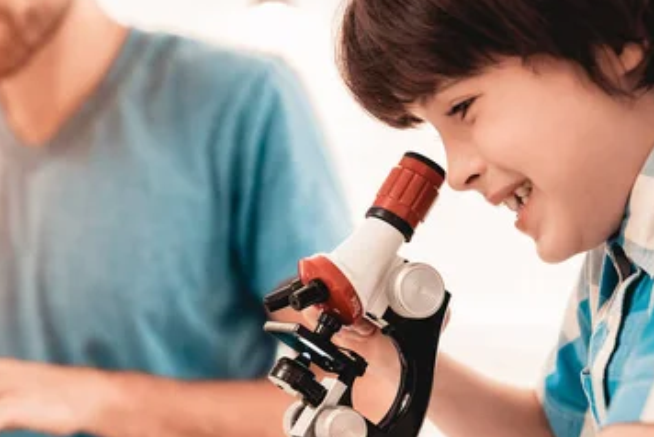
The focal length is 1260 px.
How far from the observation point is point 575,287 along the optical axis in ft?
4.15

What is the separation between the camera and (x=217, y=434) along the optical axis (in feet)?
5.84

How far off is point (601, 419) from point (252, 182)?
2.86 feet

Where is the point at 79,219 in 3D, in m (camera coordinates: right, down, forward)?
(-0.36, 0.00, 1.83)

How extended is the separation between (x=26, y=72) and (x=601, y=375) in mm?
1122

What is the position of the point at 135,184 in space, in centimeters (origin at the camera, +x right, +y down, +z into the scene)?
(-28, -5, 183)

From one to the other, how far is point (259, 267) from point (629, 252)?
0.87m

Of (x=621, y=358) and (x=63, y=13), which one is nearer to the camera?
(x=621, y=358)

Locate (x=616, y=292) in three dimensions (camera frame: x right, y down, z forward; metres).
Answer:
(0.24, 0.06, 1.07)

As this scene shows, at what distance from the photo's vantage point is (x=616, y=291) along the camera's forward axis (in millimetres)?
1075

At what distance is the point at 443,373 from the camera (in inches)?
49.1

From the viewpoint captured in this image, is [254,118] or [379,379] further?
[254,118]

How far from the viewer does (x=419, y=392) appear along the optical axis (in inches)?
39.1

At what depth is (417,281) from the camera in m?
0.97

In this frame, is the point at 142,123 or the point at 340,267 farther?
the point at 142,123

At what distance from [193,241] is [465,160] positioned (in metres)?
0.84

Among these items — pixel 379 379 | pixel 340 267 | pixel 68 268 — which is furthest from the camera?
pixel 68 268

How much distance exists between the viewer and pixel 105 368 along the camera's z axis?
1.81m

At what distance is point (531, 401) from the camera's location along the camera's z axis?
1.29 meters

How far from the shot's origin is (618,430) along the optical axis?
82 centimetres

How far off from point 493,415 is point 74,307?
78 centimetres

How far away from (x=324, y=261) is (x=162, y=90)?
0.97m

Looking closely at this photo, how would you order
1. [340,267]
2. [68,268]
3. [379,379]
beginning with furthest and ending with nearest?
1. [68,268]
2. [379,379]
3. [340,267]
